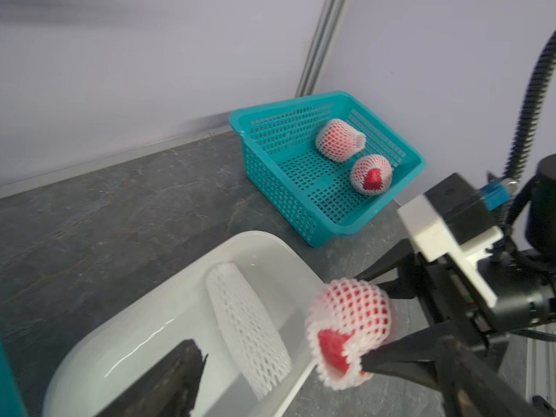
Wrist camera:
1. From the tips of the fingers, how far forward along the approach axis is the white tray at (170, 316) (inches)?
5.6 in ahead.
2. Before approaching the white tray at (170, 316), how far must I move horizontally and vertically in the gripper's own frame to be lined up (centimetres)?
Shift 16.2 cm to the left and 13.9 cm down.
